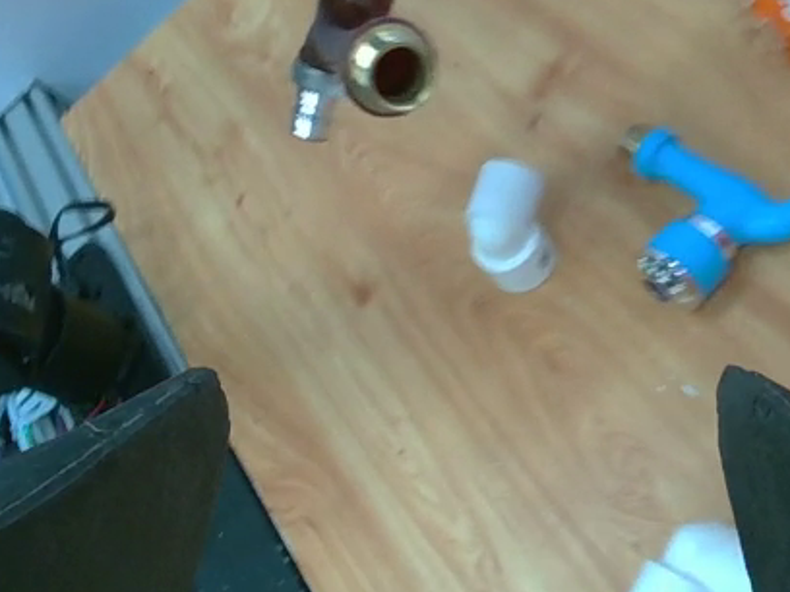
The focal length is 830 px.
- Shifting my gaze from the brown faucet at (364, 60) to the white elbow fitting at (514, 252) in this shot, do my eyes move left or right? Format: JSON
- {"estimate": "right"}
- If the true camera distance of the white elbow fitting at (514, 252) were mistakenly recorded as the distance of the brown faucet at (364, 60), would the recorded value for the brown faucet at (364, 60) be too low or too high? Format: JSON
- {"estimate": "too high"}
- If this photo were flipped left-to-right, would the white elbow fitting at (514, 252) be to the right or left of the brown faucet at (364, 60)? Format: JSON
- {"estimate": "left"}
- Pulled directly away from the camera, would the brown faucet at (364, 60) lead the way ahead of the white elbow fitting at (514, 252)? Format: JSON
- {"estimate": "no"}
